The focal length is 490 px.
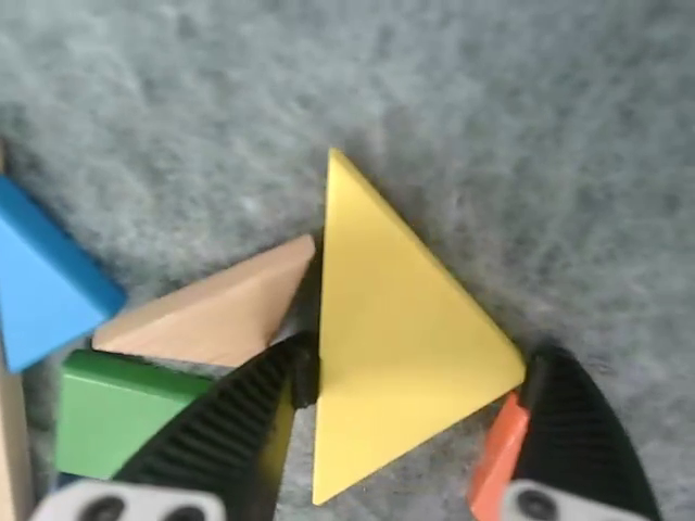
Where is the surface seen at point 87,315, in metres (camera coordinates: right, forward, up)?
(-0.053, 0.103, -0.013)

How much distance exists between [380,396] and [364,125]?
0.197ft

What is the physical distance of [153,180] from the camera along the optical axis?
98 millimetres

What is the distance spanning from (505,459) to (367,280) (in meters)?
0.06

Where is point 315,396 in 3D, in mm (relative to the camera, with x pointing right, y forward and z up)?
(-6, 110, -32)

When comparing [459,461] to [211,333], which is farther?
[459,461]

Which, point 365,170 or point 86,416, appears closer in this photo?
point 365,170

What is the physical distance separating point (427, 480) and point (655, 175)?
9.3 centimetres

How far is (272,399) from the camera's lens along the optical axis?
0.309 ft

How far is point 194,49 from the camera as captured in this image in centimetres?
8.6

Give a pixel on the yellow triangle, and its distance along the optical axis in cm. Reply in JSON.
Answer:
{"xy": [391, 359], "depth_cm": 10.7}

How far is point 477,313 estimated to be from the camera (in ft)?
0.33

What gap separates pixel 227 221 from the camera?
102mm

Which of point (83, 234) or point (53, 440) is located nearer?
point (83, 234)

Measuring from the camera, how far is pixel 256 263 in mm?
99

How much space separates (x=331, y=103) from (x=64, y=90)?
0.161ft

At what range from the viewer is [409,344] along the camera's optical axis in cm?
10.5

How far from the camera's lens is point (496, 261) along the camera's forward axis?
101 mm
